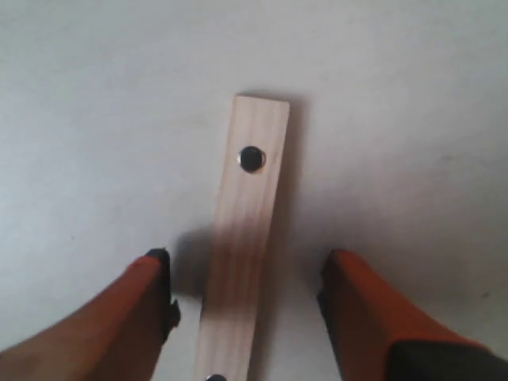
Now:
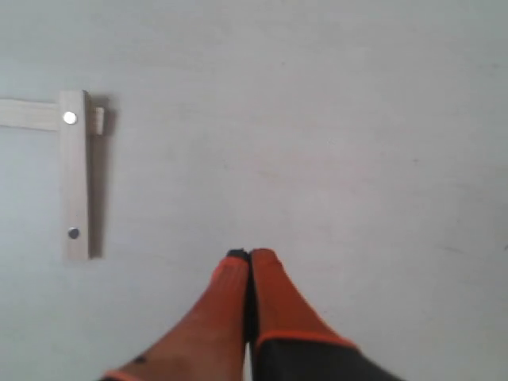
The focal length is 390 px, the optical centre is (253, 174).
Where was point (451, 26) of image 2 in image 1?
out of view
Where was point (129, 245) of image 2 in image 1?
[131, 181]
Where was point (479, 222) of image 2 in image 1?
out of view
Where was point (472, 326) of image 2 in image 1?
out of view
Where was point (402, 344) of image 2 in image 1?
out of view
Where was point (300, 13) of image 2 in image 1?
out of view
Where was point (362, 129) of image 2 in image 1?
out of view
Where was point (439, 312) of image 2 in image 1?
out of view
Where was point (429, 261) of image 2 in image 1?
out of view
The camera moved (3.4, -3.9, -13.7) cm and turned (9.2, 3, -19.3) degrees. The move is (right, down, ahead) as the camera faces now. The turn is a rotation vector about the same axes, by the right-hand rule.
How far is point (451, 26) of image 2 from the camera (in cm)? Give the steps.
In image 1: out of view, so can't triangulate
Estimated depth ≈ 25.3 cm
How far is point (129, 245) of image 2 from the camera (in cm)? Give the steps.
In image 1: (131, 181)
Lens distortion: small
Corrected for the turn = (131, 181) rotated by (-9.2, -3, 19.3) degrees = (102, 198)
Shift in y = 198 − 245 = -47 px
Pixels from centre = 198 − 174 = 24 px
Depth = (focal length × move down − pixels from centre × move ahead) ÷ shift = (390 × (-3.9) − 24 × (-13.7)) ÷ (-47) = (-1521 − (-328.8)) ÷ (-47) = -1192.2 ÷ (-47) = 25.4 cm
